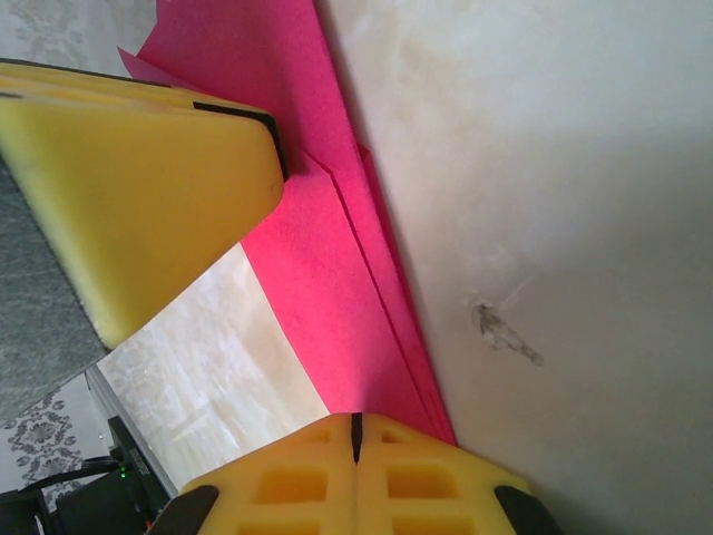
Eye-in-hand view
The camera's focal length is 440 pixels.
Prompt: What distance is the spot at pixel [116, 86] from the camera at, in meters? Return JSON.
Response: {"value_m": 0.076}

Prompt: Tell me how far into the scene the layered pink folds located at [334, 256] sits, measured from the camera. [meters] Return JSON.
Response: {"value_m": 0.086}

Prompt: Is the spot at pixel [195, 23] farther from the camera than the spot at pixel [381, 265], or is it the other way around? Return JSON.
Response: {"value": "spot at pixel [195, 23]"}

Prompt: How far from the camera would you say the spot at pixel [52, 18] is, in meters? Return JSON.
Response: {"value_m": 0.220}

Prompt: In this image, is the spot at pixel [240, 338] over 0.2 m away from the camera? Return JSON.
Response: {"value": false}

Prompt: For the spot at pixel [350, 314] and the spot at pixel [280, 406], whose distance to the camera is larger? Return JSON.
Response: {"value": "spot at pixel [280, 406]"}

Prompt: Taking depth into account, what's the distance between the layered pink folds located at [334, 256] and the spot at pixel [350, 314], in meters? Return JSON.
Response: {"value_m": 0.012}

Prompt: Tell me the distance between the spot at pixel [116, 86] and the spot at pixel [195, 23]. [meters] Return JSON.
Response: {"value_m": 0.037}

